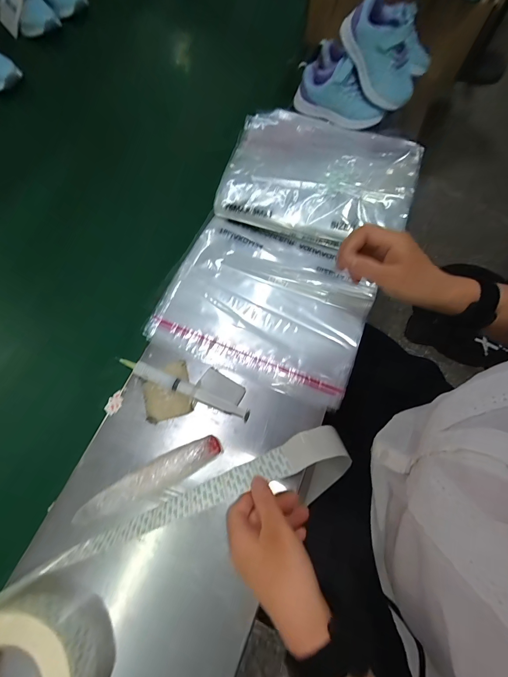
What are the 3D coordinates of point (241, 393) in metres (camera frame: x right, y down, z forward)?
(-0.016, 0.068, 0.387)

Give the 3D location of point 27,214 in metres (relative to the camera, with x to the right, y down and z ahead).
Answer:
(-0.522, -0.286, 0.721)

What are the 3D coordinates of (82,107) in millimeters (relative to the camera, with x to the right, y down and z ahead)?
(-339, -457, 617)

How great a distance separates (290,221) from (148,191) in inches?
14.47

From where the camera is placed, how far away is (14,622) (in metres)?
0.272

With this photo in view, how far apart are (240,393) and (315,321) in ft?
0.454

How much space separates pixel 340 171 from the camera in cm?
44.3

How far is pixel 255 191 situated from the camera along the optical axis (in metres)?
0.459

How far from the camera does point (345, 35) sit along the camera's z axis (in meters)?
0.501

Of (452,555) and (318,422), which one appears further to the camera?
(318,422)

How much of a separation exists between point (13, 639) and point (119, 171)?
0.718 m

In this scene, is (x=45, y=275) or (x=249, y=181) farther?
(x=45, y=275)

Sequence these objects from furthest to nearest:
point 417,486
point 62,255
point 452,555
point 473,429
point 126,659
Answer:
point 62,255 → point 126,659 → point 417,486 → point 473,429 → point 452,555

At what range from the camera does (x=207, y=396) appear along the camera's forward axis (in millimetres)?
370

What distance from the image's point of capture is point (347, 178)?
43.7 cm

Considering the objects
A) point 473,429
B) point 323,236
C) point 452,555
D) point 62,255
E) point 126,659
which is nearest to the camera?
point 452,555

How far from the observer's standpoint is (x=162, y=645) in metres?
0.301

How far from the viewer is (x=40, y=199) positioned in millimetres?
705

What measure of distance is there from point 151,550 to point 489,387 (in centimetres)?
35.1

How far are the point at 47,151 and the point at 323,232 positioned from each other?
632mm

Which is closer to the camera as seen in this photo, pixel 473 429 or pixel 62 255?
pixel 473 429

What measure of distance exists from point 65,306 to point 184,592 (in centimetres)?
70.8

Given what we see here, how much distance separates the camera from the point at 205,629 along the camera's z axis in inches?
12.17
